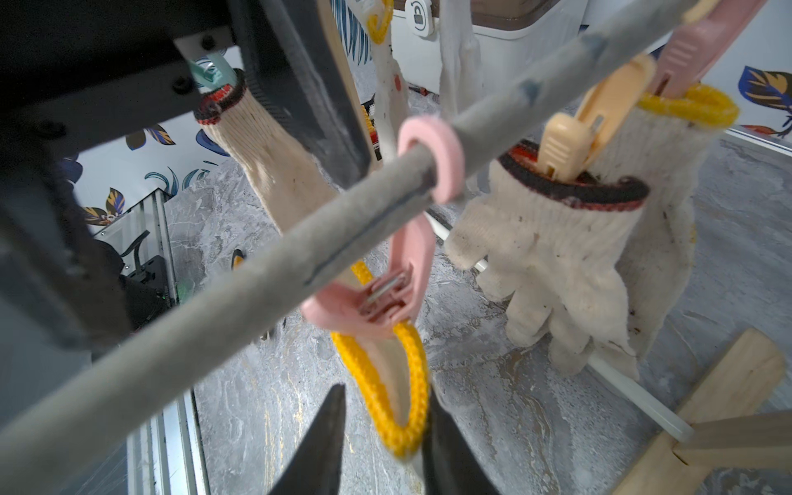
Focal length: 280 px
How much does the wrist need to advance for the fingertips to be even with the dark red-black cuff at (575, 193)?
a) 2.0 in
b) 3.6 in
a
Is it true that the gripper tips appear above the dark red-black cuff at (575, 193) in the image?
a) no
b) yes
a
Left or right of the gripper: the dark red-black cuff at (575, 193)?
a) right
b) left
a
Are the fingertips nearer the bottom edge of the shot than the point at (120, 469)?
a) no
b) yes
a
